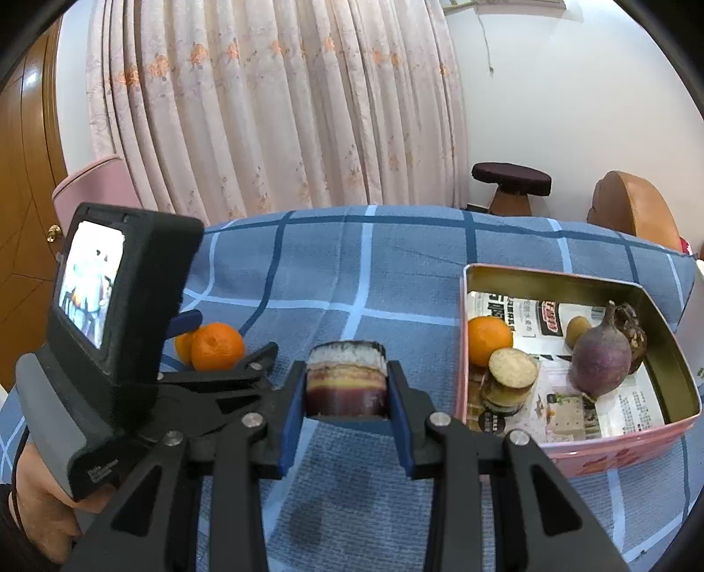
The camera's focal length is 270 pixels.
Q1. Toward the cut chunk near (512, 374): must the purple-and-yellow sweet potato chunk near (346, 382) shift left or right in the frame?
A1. right

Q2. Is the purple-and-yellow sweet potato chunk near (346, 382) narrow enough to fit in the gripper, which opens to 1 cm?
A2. no

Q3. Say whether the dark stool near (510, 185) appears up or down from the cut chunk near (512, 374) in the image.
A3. up

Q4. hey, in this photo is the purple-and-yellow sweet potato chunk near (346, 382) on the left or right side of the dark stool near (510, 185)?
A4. left

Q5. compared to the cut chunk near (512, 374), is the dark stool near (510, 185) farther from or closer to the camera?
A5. farther

